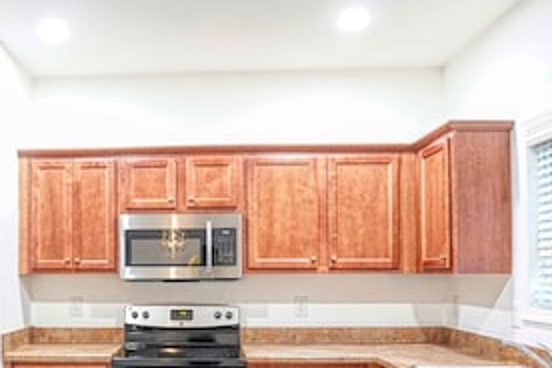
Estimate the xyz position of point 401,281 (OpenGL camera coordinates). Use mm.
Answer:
(874, -717, -4484)

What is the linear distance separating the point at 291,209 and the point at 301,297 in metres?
0.69

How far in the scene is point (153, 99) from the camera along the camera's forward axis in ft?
14.7

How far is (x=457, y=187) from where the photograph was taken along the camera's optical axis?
3.65m

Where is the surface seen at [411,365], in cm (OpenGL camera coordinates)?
(72, -99, -332)

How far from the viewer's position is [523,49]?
364cm

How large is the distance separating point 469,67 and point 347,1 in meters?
1.18

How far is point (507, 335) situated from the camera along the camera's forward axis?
3602 millimetres

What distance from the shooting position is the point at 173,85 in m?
4.51

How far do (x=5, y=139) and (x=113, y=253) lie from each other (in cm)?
103

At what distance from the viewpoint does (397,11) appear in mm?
3707

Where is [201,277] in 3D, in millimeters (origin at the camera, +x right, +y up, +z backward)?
(-507, -626, -3949)

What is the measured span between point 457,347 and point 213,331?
1.63m

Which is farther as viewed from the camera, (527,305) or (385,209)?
(385,209)

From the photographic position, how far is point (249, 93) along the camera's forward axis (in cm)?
458

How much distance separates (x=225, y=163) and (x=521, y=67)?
69.9 inches

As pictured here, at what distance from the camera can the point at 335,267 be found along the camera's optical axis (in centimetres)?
416

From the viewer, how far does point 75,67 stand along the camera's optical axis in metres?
4.21

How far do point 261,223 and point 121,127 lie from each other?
4.21ft

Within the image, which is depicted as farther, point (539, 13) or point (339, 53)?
point (339, 53)

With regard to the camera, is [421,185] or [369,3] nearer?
[369,3]
